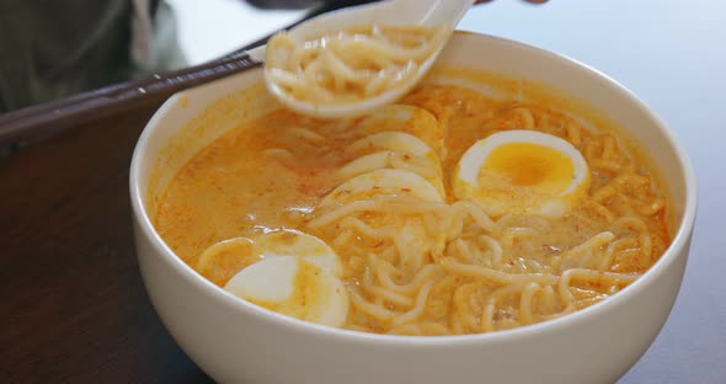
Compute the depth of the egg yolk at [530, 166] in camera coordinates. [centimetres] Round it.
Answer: 46 cm
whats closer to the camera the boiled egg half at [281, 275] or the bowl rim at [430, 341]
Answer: the bowl rim
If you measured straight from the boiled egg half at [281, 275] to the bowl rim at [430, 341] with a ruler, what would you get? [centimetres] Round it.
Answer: 7 cm
